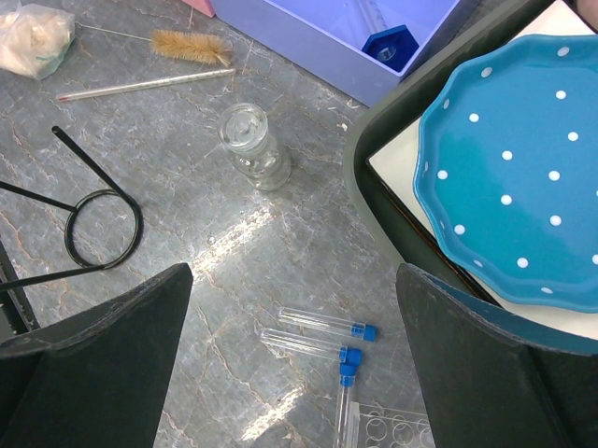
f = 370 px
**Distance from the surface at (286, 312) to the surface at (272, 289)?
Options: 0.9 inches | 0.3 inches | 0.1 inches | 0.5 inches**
0.9 inches

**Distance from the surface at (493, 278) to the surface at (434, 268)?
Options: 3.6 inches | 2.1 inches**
2.1 inches

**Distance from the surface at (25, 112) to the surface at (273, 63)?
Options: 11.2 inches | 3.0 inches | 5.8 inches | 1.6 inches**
11.2 inches

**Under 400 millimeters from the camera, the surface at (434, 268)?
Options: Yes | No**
Yes

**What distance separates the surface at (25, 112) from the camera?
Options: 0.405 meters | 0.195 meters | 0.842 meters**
0.405 meters

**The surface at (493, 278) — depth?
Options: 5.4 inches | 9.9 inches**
9.9 inches

